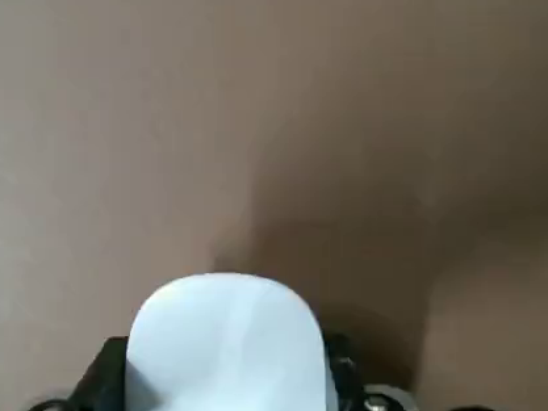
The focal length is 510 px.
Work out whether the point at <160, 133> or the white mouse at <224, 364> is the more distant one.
The point at <160, 133> sits farther back.
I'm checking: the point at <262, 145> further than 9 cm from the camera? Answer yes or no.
yes
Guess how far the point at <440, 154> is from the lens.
Depth: 16.9 cm.
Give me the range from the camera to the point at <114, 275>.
It's 17.9 cm away.
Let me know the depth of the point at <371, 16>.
The depth is 15.8 cm.
